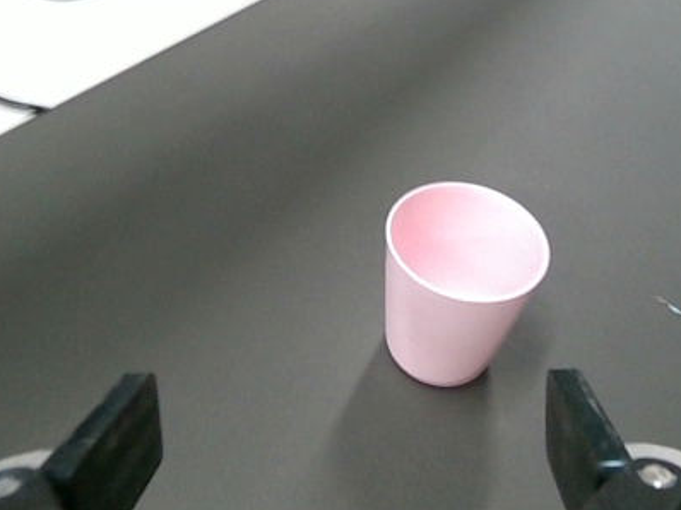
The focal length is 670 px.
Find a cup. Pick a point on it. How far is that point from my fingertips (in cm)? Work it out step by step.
Where the fingertips would meet: at (355, 415), depth ≈ 16.4 cm
Cup: at (466, 250), depth ≈ 34.7 cm
Forward = object depth - fingertip depth = 34.7 - 16.4 = 18.3 cm
Right of the fingertips ≈ 4.6 cm
Down from the fingertips ≈ -1.7 cm
Distance = √(forward² + right² + down²) = √(18.3² + 4.6² + (-1.7)²) = 18.9 cm
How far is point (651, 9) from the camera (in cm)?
75.5
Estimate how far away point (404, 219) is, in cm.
32.3
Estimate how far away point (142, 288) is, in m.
0.36
